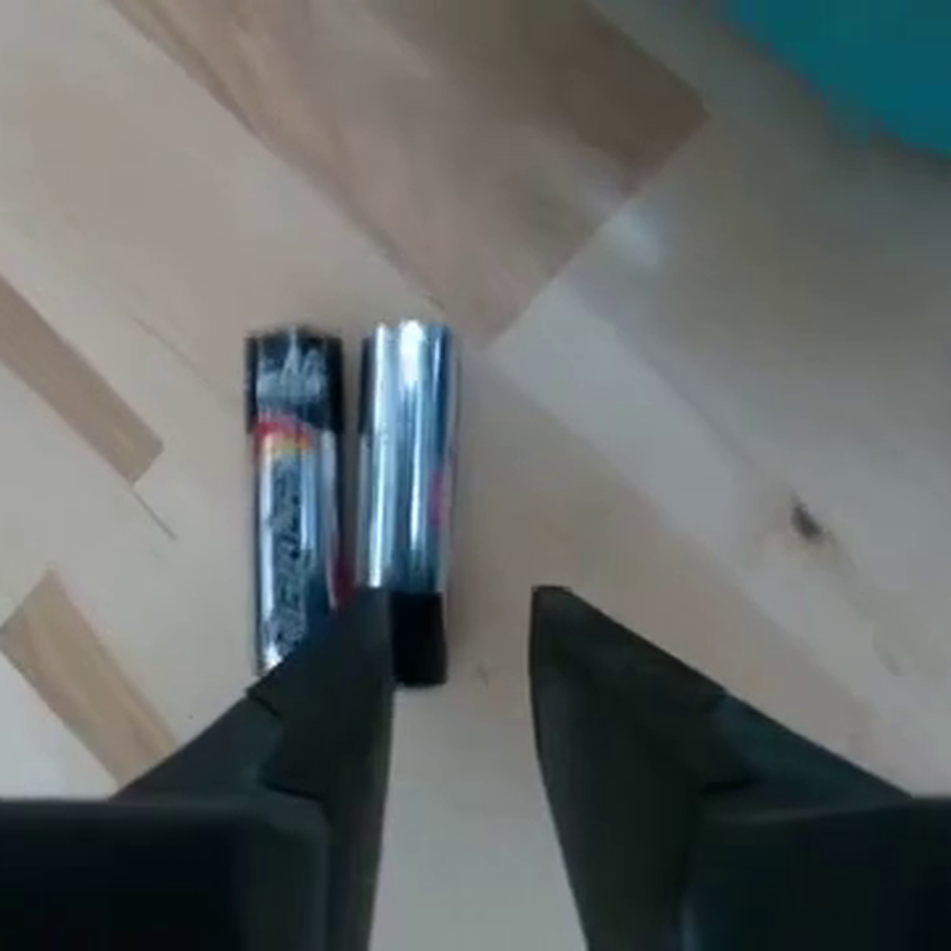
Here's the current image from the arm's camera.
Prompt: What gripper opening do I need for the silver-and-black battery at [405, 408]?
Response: 1.3 centimeters

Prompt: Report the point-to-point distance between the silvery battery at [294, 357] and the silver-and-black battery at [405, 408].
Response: 1.7 centimeters

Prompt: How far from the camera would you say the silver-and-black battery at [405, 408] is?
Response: 12.2 centimeters

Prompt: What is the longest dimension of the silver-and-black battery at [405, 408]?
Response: 5.1 centimeters

